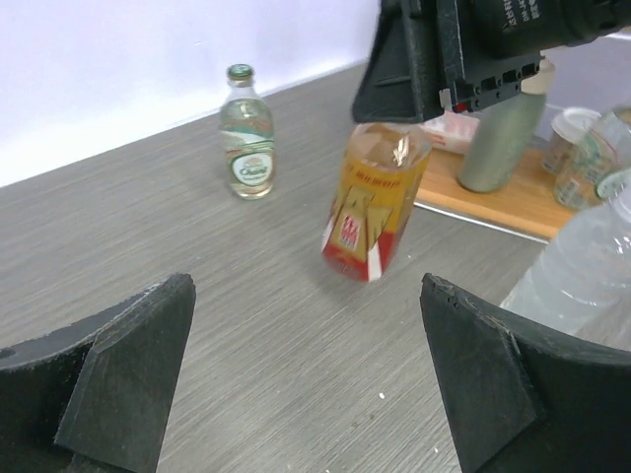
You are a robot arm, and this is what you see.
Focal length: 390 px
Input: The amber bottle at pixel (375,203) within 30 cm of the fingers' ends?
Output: yes
